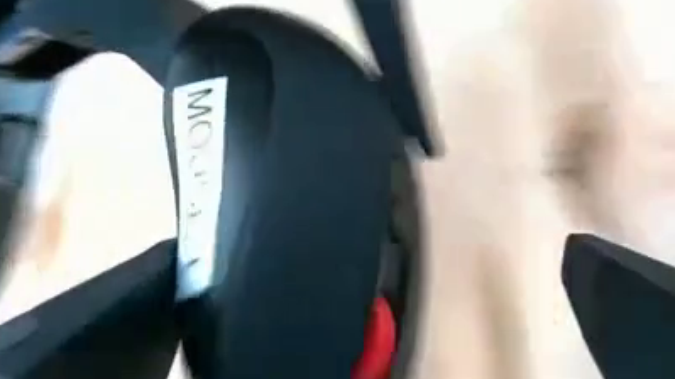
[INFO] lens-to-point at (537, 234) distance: 17 cm
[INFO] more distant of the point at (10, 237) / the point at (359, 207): the point at (10, 237)
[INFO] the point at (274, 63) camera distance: 9 cm
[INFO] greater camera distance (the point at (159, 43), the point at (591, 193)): the point at (591, 193)
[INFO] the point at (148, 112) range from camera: 28 cm
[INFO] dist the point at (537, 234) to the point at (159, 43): 12 cm
